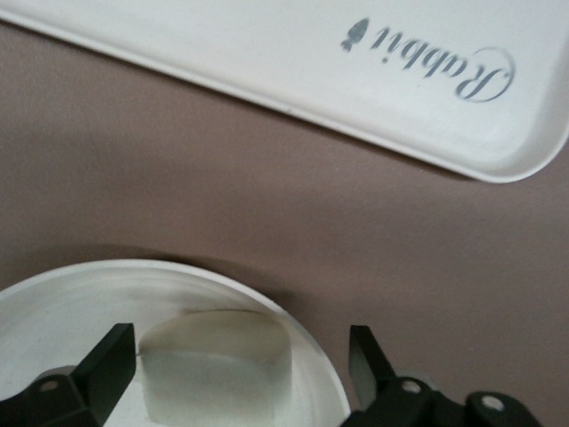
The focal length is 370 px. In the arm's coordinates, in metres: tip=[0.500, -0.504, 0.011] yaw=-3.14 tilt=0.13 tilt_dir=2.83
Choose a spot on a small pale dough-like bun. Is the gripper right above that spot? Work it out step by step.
Small pale dough-like bun: pixel (211, 372)
Going straight down, the gripper lands at: (242, 347)
Gap right in the picture ≈ -0.012 m
Gap up in the picture ≈ 0.001 m
Picture right, in the arm's axes = (cos(yaw), sin(yaw)) = (cos(-3.14), sin(-3.14)) = (-1.000, -0.002)
Picture up, in the arm's axes = (-sin(yaw), cos(yaw)) = (0.002, -1.000)
Move = gap right × picture right + gap up × picture up = -0.012 × (-1.000, -0.002) + 0.001 × (0.002, -1.000) = (0.012, -0.001) m
New position = tip + move = (0.500, -0.504) + (0.012, -0.001) = (0.512, -0.505) m
Distance to move = √(0.012² + (-0.001)²) = 0.012 m
Lined up (within 0.02 m)? 0.012 < 0.02, so yes
